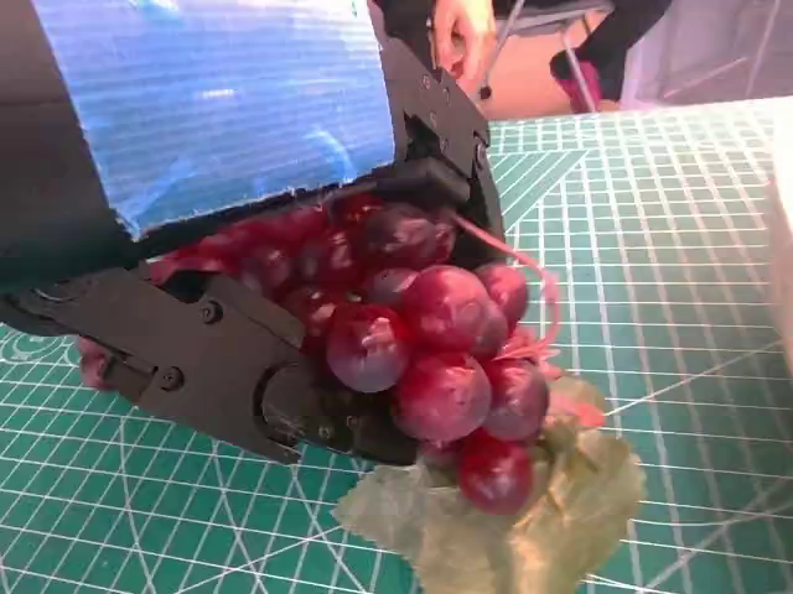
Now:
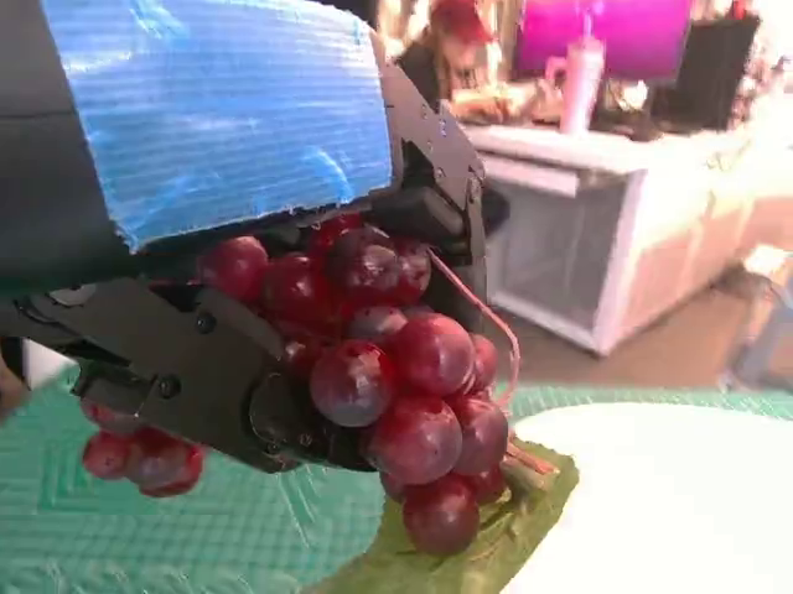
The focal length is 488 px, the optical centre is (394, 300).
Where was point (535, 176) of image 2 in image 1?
out of view
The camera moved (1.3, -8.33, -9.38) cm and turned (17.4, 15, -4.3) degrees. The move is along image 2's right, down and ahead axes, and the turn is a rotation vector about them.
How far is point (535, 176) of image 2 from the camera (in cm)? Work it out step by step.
Match in image 1: out of view, so can't triangulate
Estimated depth ≈ 130.9 cm
